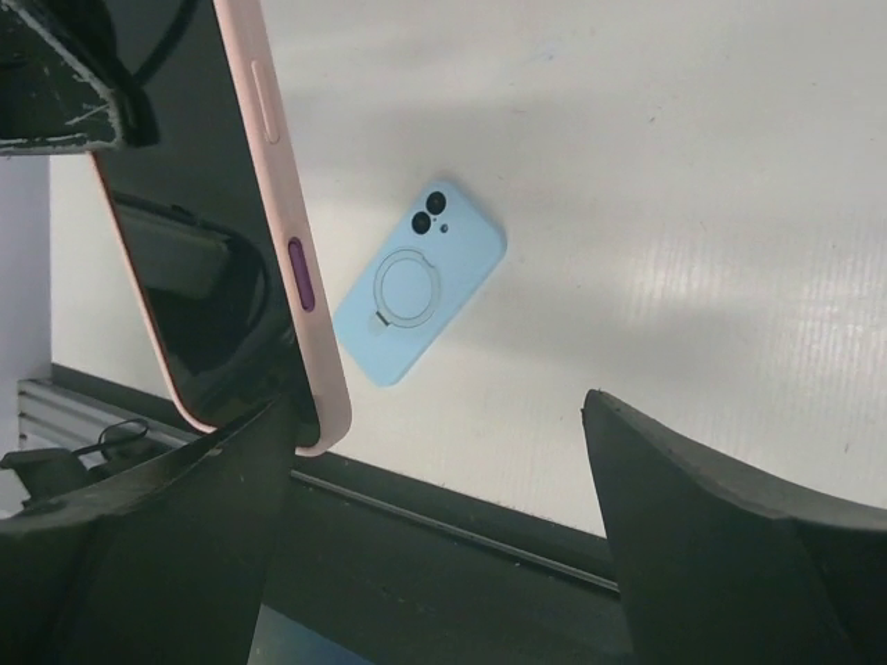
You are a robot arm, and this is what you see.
distance from camera to the pink phone case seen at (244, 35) (inches)? Return JSON.
Answer:
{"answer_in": 5}
Is the pink phone case to your left, gripper-wise? Return JSON.
Answer:
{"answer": true}
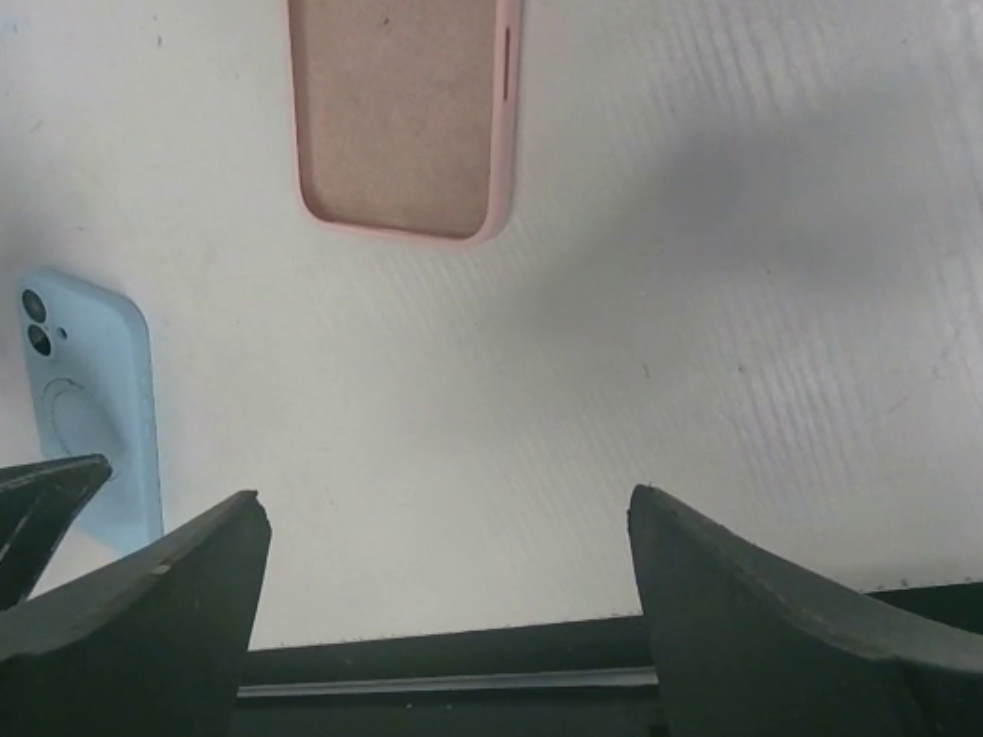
distance from camera to the light blue case seen at (92, 385) (inches)? Return JSON.
Answer:
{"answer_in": 13}
Is the light blue case seen at (92, 385) to your left, gripper-wise? Return JSON.
Answer:
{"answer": true}
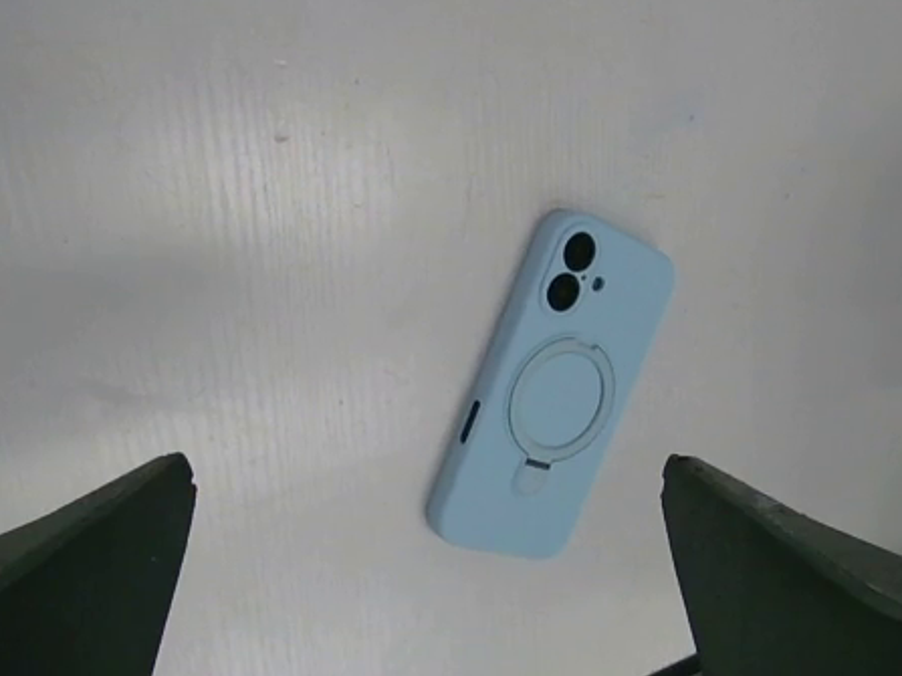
distance from camera to the phone seen at (584, 309) (inches)? Return JSON.
Answer:
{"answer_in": 13}
Is the phone seen at (584, 309) to your left, gripper-wise? Return JSON.
Answer:
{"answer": false}
